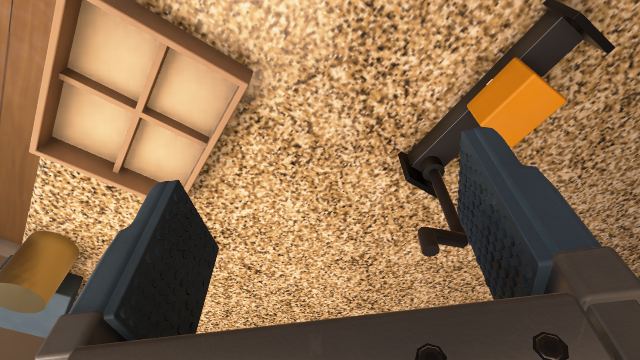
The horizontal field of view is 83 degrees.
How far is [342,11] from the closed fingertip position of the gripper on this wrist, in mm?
313

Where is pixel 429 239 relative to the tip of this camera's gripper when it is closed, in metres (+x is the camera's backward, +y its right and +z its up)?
(-0.192, 0.096, -0.047)

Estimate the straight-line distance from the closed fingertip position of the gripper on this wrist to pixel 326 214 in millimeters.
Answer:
443

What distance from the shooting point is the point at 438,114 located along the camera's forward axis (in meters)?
0.461

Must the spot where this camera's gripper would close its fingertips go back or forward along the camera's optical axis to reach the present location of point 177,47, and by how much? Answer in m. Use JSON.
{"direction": "forward", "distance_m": 0.236}

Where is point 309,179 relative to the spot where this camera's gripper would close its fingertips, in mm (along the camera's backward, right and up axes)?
(-395, -17, 7)

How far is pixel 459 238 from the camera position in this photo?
357 mm

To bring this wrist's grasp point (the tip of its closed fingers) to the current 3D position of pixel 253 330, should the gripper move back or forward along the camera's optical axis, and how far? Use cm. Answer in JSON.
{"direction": "back", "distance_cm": 6.4}

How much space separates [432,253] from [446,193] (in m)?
0.118

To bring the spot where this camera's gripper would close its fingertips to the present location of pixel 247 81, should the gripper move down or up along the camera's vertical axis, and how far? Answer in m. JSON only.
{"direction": "up", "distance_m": 0.114}

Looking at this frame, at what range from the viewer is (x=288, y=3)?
377mm

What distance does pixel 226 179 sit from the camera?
525 mm

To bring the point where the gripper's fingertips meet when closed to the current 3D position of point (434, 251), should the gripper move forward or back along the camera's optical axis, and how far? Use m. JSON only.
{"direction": "forward", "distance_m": 0.191}

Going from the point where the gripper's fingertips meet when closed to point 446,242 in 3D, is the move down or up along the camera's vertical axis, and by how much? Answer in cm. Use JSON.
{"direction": "down", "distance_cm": 5.4}

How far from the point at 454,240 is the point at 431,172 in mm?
123

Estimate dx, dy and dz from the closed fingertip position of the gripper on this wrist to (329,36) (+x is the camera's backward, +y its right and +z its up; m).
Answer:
(-0.268, 0.009, 0.165)

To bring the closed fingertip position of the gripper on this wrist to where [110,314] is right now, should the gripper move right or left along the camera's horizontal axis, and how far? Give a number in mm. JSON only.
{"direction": "left", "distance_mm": 51}

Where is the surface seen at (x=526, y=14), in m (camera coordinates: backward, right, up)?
(-0.386, 0.221, 0.177)

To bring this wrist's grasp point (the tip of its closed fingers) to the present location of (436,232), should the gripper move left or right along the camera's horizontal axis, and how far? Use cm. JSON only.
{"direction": "right", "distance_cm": 10.7}
